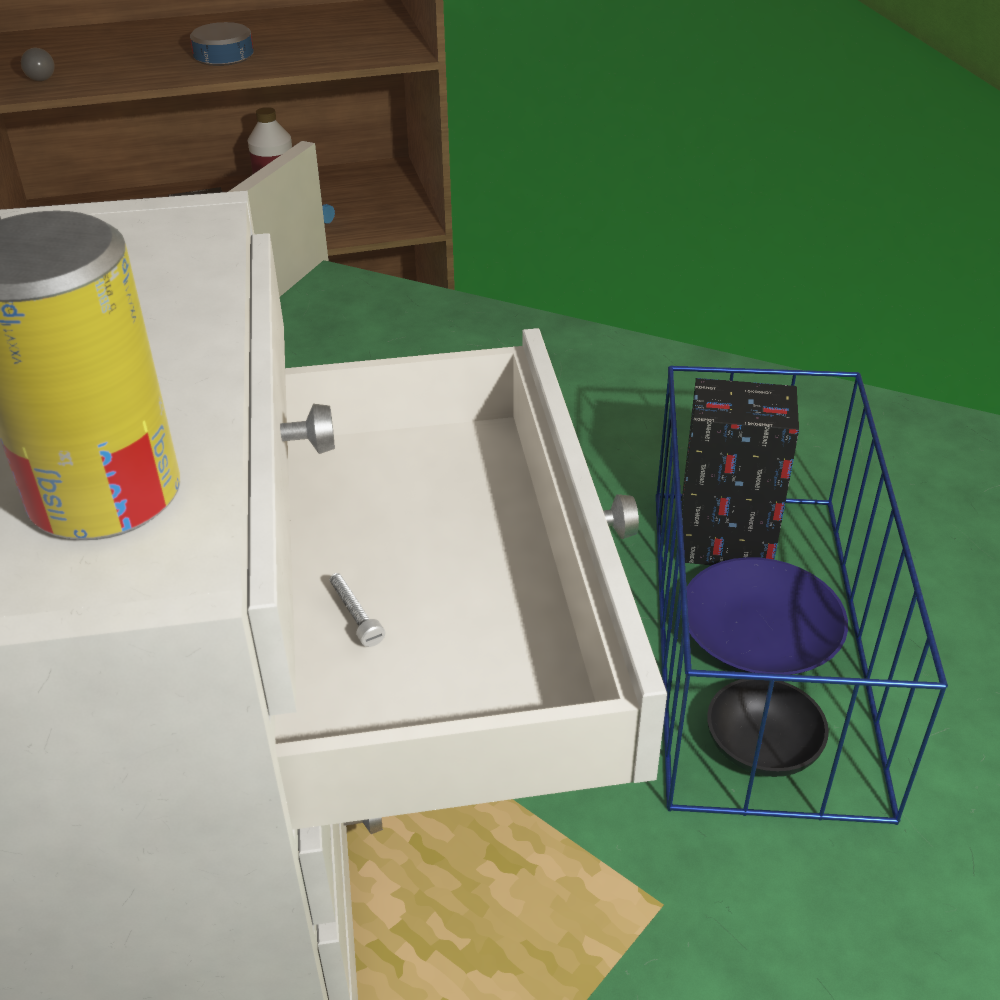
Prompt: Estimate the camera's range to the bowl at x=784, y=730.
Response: 989 mm

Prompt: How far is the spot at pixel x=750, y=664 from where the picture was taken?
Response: 1043 mm

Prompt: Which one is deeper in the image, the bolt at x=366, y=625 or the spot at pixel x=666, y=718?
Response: the spot at pixel x=666, y=718

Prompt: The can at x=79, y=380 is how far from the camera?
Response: 444 mm

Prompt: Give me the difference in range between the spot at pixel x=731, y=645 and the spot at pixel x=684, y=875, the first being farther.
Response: 175 mm

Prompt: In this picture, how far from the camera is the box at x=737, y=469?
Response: 1071 mm

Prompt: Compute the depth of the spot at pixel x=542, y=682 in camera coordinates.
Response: 662 mm

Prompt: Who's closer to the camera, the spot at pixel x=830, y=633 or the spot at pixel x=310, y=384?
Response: the spot at pixel x=310, y=384

